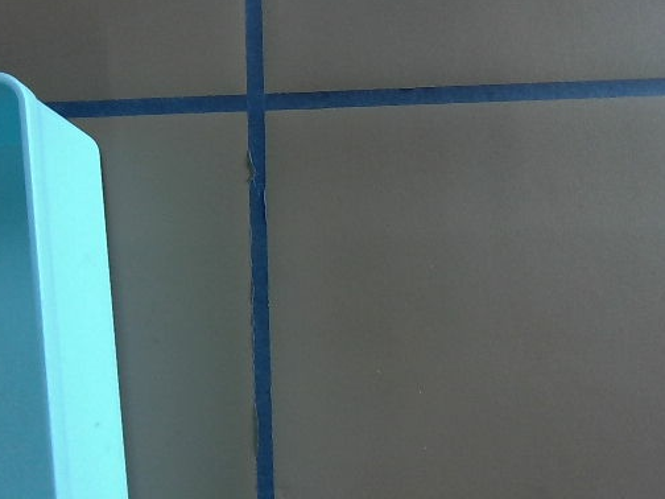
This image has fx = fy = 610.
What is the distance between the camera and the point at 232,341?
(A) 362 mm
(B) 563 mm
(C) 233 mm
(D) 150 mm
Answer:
A
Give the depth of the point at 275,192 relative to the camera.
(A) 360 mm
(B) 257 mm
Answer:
A
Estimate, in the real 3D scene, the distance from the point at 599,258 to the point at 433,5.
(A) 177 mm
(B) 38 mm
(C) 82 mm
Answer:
A
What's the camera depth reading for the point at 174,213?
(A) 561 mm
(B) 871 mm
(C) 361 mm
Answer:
C
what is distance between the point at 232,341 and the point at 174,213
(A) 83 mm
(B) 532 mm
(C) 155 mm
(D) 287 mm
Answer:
A
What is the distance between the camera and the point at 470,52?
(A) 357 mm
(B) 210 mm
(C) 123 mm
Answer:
A
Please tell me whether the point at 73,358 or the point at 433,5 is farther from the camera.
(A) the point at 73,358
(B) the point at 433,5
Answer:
B
